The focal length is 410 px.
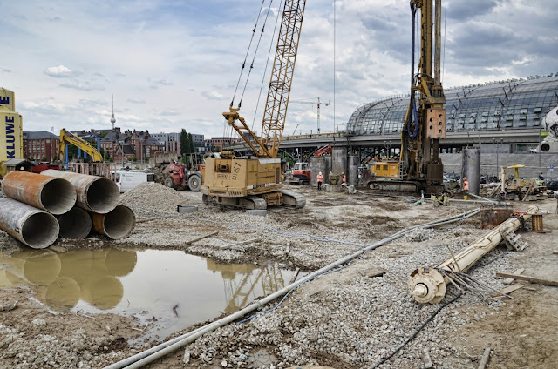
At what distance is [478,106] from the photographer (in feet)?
171

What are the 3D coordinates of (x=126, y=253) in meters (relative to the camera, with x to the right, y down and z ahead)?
(-4.33, 1.97, 11.66)

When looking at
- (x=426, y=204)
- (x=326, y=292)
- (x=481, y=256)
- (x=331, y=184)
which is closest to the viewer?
(x=326, y=292)

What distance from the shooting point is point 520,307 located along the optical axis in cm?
651

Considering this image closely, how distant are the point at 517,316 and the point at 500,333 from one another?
30.1 inches

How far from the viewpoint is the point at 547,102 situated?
4594 cm

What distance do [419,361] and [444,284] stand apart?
69.4 inches

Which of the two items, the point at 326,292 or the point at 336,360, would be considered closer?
the point at 336,360

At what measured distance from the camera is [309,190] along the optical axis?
29375 mm

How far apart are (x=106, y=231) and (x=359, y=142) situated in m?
48.6

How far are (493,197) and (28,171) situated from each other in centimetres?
2317

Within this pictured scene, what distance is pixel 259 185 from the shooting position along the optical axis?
18188 millimetres

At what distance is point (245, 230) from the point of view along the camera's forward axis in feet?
46.2

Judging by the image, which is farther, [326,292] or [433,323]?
[326,292]

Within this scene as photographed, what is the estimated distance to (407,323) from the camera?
626 centimetres

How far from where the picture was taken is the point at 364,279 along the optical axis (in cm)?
820

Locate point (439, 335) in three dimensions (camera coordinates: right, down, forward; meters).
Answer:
(2.28, 2.14, 5.81)

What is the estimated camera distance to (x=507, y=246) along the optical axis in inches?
403

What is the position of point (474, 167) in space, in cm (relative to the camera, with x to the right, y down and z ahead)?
(1166, -101, 2442)

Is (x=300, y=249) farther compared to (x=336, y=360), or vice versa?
(x=300, y=249)

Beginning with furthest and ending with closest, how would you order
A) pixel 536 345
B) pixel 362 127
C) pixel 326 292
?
pixel 362 127 > pixel 326 292 > pixel 536 345

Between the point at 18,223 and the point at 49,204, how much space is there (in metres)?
1.48

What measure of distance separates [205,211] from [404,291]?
12305 millimetres
